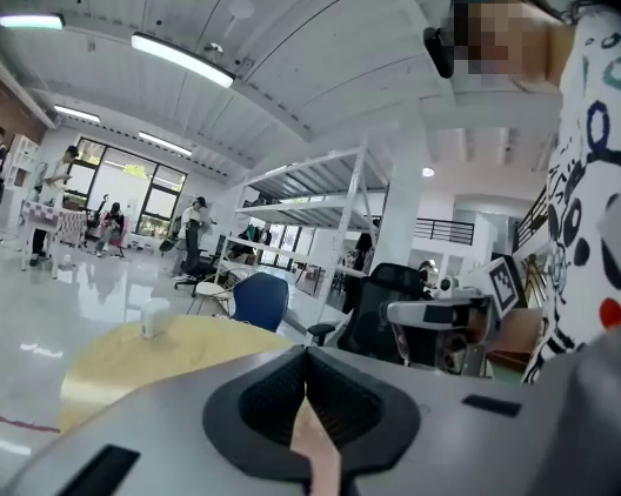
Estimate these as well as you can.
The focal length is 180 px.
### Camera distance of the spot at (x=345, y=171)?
Approx. 1.57 m

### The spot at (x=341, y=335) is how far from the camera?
Approx. 1.19 m

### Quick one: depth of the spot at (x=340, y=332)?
Approx. 1.23 m

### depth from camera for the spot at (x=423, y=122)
Approx. 1.47 m

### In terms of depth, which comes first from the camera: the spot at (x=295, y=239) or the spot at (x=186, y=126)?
The spot at (x=186, y=126)

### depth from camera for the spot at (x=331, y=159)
Approx. 1.40 m

